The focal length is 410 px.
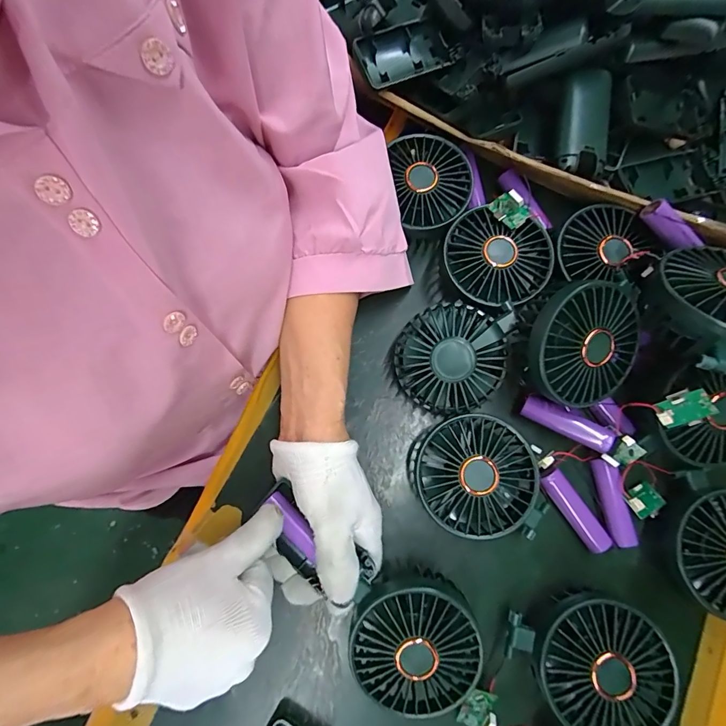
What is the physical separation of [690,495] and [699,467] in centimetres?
2.2

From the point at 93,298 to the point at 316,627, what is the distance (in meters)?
0.28

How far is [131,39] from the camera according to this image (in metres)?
0.16

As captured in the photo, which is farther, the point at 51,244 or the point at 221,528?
the point at 221,528

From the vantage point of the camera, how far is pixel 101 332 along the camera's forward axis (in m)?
0.21

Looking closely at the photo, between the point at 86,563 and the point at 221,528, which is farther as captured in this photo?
the point at 86,563

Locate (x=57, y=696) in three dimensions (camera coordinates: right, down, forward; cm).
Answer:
(-14.8, 16.2, 19.8)

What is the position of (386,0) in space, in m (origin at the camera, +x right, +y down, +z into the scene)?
(0.019, -0.295, 0.332)

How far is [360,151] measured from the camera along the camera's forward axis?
0.29 meters

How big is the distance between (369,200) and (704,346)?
23.6cm

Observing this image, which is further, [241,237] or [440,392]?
[440,392]

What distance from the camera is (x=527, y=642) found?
289 millimetres

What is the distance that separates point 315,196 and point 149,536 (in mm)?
993

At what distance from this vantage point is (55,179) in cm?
17.5

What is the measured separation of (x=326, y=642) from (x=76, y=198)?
1.088 ft

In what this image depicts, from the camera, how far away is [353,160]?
11.18 inches

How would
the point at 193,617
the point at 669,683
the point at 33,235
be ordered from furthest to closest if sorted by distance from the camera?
the point at 669,683, the point at 193,617, the point at 33,235

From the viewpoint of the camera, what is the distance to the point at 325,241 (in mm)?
291

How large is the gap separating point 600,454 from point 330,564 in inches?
8.50

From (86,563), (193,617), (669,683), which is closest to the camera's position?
(193,617)

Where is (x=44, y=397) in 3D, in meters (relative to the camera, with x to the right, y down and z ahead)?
(-0.161, 0.017, 0.206)

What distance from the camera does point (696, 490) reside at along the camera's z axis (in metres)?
0.30

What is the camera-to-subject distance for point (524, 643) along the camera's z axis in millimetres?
289
